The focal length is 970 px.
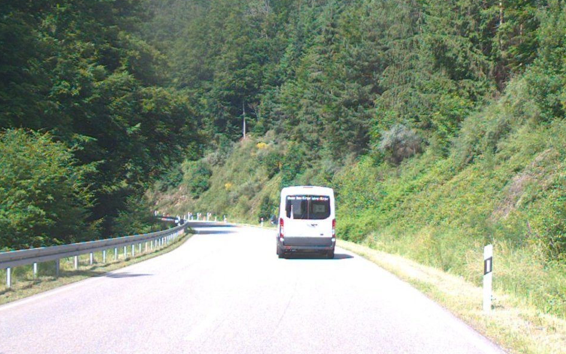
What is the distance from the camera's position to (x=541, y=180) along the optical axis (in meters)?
32.9

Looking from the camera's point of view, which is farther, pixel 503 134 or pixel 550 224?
pixel 503 134

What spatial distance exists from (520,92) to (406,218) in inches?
353

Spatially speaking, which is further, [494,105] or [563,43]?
[494,105]

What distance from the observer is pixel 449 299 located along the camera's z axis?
56.7 feet

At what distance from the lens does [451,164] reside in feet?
188

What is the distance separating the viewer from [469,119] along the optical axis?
55898mm

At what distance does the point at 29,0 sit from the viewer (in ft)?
216

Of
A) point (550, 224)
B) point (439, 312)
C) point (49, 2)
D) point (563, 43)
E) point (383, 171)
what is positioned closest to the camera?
point (439, 312)

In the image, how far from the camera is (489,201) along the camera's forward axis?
127 feet

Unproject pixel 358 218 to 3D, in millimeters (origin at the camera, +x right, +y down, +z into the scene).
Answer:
(5369, 2802, 68700)

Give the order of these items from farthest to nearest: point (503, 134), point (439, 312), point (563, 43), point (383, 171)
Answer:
1. point (383, 171)
2. point (503, 134)
3. point (563, 43)
4. point (439, 312)

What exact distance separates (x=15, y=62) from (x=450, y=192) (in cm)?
2706

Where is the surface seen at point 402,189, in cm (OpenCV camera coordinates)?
(742, 74, 5981)

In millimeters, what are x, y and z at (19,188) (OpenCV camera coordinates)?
(-11649, 482, 43737)

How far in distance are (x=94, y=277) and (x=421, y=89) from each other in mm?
58396

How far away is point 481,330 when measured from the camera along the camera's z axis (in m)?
13.1

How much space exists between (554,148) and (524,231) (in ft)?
34.2

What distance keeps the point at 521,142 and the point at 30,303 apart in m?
29.0

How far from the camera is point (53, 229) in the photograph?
4519cm

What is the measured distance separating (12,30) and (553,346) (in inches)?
1976

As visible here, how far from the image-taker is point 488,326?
13.5 meters
